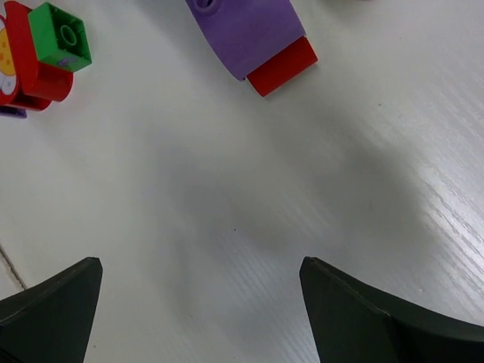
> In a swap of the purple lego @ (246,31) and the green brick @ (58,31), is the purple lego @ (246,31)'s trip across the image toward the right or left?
left
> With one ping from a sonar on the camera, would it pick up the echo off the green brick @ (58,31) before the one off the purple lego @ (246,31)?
no
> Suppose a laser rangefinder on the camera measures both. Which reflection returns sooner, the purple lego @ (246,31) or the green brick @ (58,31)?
the purple lego
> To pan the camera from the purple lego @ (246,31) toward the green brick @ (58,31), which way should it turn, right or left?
left
